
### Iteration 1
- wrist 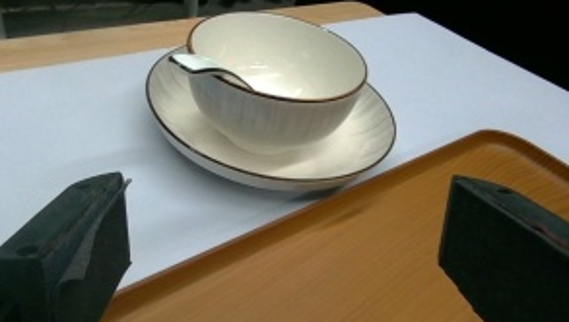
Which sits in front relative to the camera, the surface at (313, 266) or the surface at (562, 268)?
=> the surface at (562, 268)
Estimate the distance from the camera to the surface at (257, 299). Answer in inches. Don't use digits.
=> eight inches
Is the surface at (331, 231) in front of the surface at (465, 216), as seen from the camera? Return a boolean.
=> false
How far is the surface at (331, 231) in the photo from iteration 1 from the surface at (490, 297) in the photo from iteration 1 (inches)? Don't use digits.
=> seven inches

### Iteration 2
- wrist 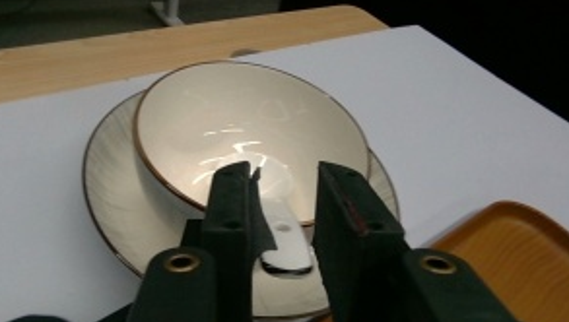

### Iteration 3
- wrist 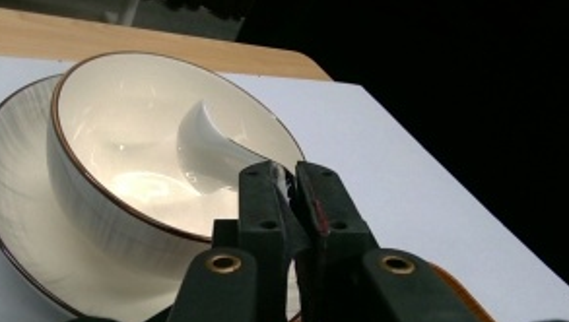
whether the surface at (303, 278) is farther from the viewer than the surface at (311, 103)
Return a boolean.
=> false
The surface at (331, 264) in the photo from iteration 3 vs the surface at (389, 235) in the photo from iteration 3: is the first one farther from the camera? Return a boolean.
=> false
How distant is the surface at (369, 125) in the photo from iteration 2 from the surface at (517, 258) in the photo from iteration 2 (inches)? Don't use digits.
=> five inches

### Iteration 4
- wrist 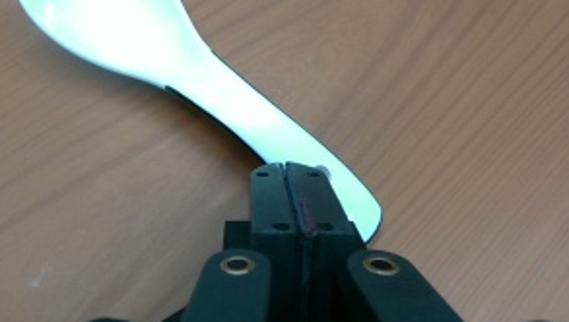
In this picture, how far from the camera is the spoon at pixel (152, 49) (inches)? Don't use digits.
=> six inches
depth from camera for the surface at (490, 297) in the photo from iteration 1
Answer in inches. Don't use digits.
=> three inches
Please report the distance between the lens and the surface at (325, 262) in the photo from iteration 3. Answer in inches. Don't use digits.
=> three inches
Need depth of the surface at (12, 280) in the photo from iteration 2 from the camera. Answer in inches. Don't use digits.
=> six inches
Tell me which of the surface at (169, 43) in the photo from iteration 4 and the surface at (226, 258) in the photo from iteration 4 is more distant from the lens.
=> the surface at (169, 43) in the photo from iteration 4
